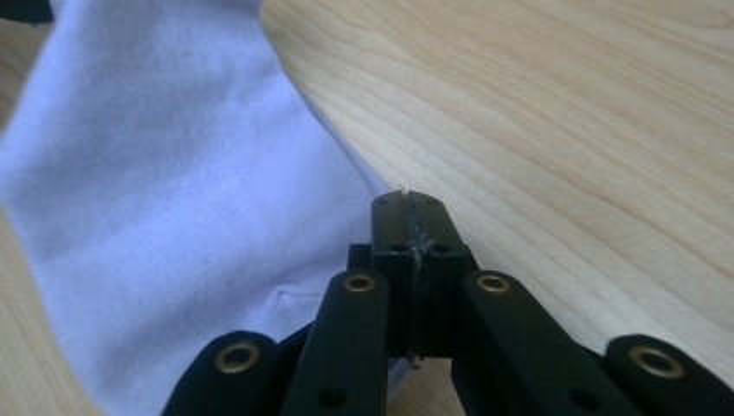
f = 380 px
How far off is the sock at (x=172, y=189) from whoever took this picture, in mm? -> Approximately 115 millimetres
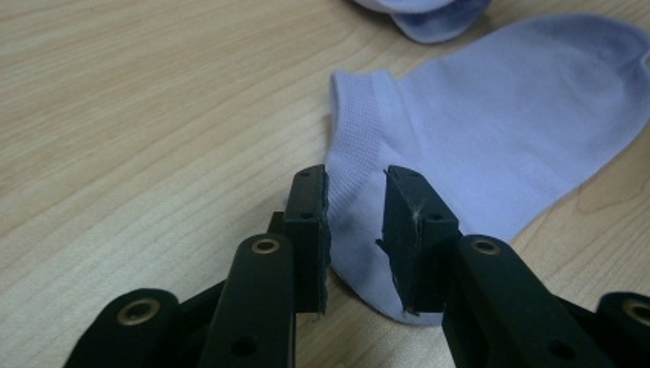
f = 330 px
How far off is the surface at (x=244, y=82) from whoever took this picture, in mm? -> Approximately 145 millimetres
